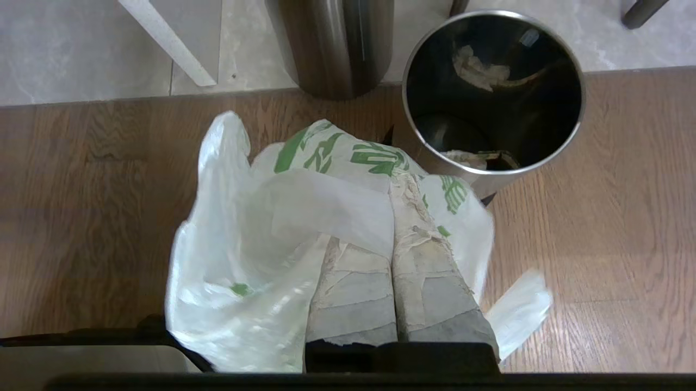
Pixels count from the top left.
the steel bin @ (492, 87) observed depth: 50 cm.
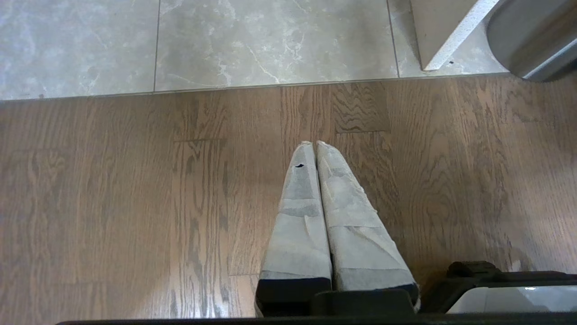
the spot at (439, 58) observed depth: 67 cm.
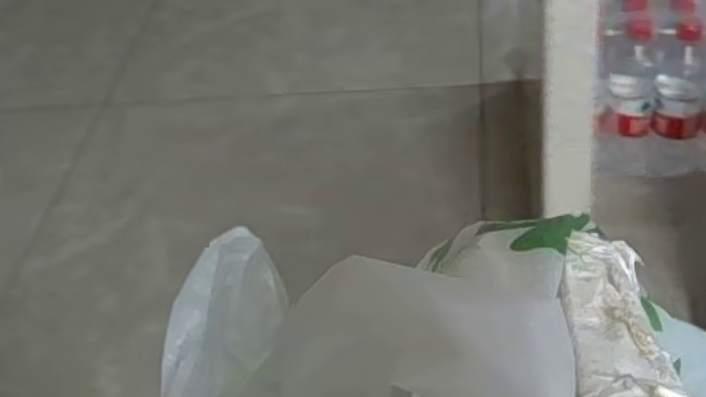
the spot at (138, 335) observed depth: 105 cm.
